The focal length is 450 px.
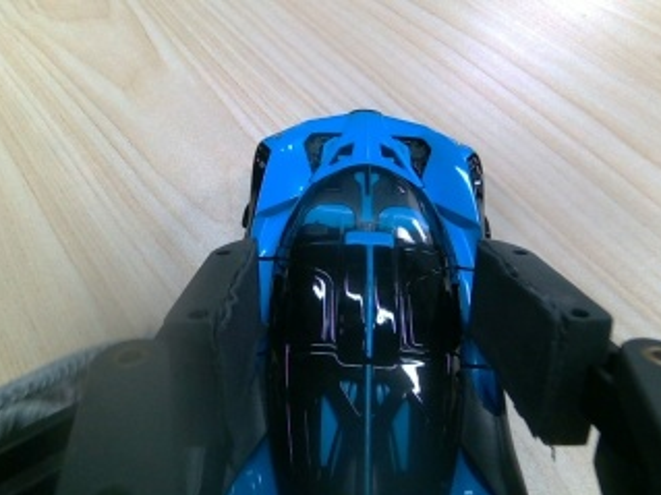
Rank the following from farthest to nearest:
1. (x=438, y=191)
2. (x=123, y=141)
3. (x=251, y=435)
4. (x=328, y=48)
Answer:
(x=328, y=48)
(x=123, y=141)
(x=438, y=191)
(x=251, y=435)

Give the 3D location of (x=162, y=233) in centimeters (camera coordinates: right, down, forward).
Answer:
(-5.5, -0.5, 14.7)

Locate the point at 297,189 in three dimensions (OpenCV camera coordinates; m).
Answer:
(-0.009, -0.016, 0.126)

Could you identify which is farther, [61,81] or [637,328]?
[61,81]

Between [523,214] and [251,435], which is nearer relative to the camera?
[251,435]

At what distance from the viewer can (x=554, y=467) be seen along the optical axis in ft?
0.369

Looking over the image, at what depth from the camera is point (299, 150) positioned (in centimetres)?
13.4

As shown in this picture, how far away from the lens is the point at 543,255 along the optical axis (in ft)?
0.465

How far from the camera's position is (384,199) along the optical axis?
12.2 centimetres

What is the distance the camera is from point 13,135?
17.0cm

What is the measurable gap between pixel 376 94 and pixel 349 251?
9.8 centimetres

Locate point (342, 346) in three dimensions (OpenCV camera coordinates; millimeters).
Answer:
(3, 21, 93)

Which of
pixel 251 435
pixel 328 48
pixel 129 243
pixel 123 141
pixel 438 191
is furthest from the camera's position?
pixel 328 48

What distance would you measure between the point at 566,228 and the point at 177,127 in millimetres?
143

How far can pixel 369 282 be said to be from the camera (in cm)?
9.8

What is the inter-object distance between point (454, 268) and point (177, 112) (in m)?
0.129

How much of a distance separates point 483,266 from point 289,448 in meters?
0.050

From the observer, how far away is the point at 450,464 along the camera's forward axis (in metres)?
0.087

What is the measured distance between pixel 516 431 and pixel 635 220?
0.272 ft

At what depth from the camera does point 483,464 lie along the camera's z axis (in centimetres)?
8.5

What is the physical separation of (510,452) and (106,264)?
0.124 m

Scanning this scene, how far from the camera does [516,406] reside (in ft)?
0.248

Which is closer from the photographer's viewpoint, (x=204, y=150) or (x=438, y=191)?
(x=438, y=191)
